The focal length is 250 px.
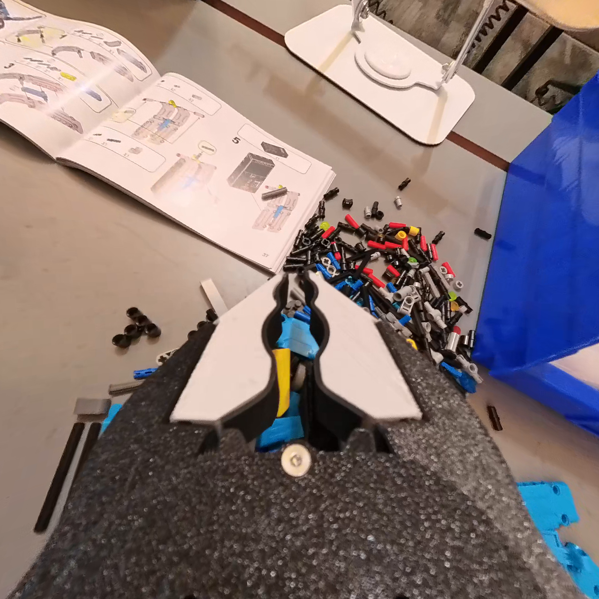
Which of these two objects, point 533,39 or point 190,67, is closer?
point 190,67

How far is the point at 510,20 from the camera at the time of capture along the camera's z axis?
3.865 feet

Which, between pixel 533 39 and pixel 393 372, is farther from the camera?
pixel 533 39

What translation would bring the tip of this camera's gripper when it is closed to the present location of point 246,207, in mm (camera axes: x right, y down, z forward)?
(-43, -60, 54)

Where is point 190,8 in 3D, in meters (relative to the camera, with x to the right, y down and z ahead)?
(-0.123, -0.329, 0.284)

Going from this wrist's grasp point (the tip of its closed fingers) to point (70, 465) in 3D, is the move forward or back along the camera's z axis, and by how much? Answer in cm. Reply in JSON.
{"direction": "back", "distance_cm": 2.0}

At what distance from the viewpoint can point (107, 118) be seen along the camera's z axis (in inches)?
8.13

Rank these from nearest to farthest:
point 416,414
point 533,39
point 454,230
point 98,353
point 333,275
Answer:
1. point 416,414
2. point 98,353
3. point 333,275
4. point 454,230
5. point 533,39

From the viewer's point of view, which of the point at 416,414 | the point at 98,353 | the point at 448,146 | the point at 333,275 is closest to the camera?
the point at 416,414

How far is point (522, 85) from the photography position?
1.80 m

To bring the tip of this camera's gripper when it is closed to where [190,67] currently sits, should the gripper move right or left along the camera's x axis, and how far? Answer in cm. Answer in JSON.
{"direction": "left", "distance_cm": 10.9}

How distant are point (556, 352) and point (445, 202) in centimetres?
18.1

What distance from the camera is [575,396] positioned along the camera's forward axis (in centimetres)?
15.1

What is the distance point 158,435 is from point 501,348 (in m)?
0.21

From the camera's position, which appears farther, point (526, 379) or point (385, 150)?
point (385, 150)

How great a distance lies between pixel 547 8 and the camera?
0.17 meters

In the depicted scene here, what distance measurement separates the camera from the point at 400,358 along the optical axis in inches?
3.13

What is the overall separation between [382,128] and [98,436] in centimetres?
36.4

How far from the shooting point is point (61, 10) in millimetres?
243

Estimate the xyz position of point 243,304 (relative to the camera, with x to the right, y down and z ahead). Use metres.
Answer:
(-0.023, 0.002, 0.105)

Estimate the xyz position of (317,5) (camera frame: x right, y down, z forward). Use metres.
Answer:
(0.025, -0.398, 0.340)

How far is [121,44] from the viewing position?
0.22m

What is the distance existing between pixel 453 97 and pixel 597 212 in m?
0.27

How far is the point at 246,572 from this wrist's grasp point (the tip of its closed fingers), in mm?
128

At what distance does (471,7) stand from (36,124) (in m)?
3.44

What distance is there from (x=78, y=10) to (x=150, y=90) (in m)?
0.14

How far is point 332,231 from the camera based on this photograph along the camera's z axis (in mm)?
215
